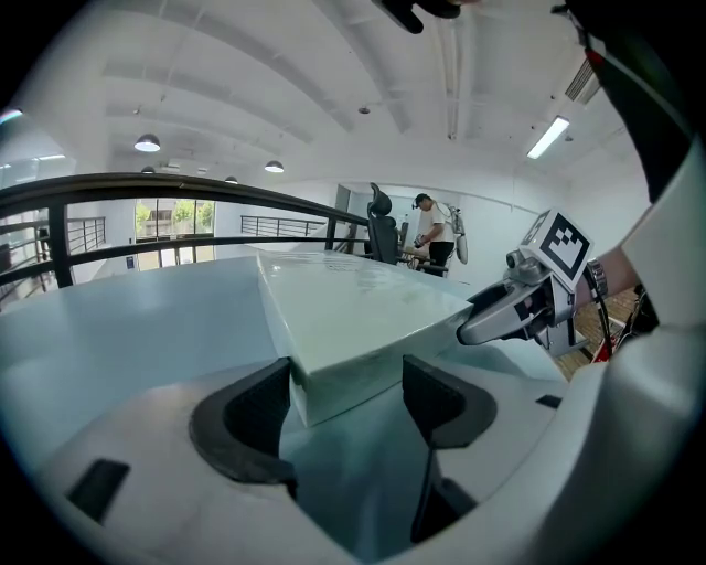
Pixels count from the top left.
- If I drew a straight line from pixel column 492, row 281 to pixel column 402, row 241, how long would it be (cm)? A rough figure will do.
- 238 centimetres
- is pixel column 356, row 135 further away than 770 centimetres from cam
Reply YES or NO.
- NO
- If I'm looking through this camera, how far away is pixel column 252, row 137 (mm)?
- 3664 millimetres
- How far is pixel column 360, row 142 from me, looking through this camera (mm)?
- 3782 millimetres
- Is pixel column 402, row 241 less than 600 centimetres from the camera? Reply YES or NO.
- YES
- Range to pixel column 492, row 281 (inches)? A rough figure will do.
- 125 inches
